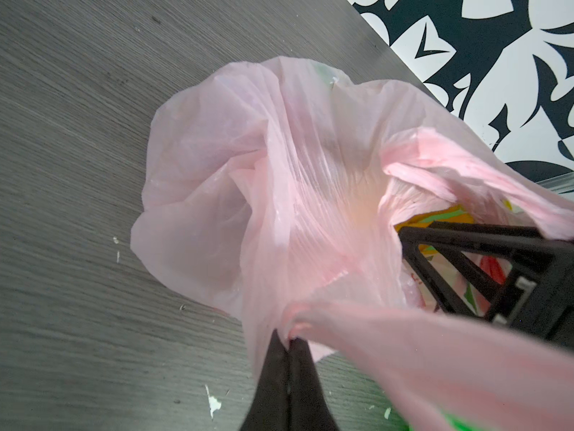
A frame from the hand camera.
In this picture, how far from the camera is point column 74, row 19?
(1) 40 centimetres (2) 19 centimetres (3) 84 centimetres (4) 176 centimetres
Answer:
(2)
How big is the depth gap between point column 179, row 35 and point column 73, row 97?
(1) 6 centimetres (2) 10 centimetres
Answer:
(1)
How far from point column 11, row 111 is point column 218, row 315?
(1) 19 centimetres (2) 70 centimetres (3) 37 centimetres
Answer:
(1)
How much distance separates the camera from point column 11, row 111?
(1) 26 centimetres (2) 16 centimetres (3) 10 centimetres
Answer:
(2)
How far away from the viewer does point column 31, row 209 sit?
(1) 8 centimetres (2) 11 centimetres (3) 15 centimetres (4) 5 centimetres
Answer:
(3)
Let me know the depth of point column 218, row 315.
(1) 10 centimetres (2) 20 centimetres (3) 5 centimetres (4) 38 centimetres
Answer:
(2)
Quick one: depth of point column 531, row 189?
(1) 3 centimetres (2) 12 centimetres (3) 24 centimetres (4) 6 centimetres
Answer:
(2)
